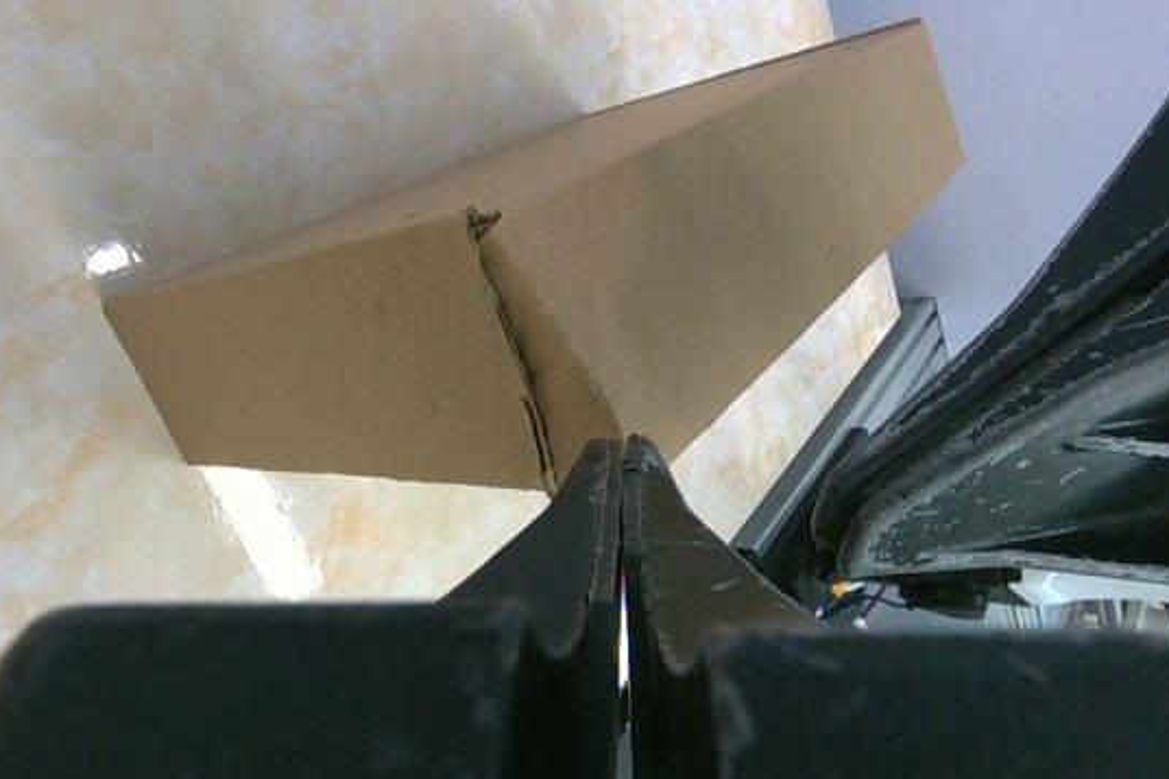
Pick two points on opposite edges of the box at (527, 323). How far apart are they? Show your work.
True span ≈ 30.7 cm
Edges: (186, 457), (960, 155)
Span in pixels = √((960 - 186)² + (457 - 155)²) = 831 px
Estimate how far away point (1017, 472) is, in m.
0.119
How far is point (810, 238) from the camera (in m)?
0.234
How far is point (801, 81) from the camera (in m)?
0.248
